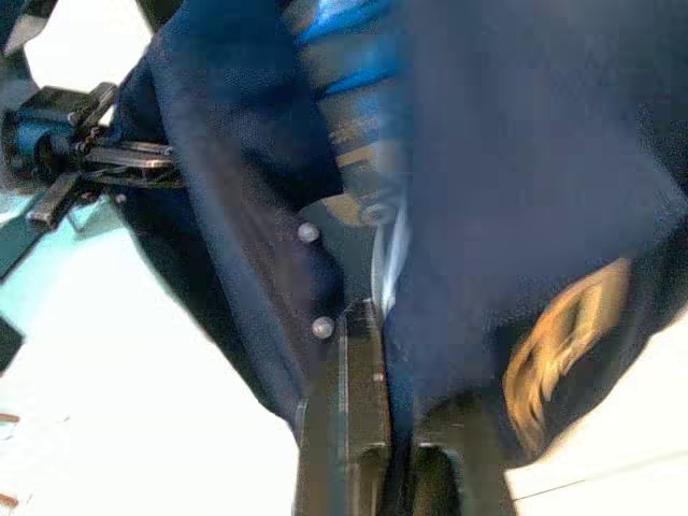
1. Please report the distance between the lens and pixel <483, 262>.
7.2 cm.
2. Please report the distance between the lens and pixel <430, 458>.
6.2 cm.
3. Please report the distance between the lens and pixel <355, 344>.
7.6 cm.
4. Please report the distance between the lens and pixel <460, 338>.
7.0 cm.
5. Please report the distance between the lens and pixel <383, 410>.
6.4 cm.
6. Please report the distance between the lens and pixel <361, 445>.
6.1 cm.
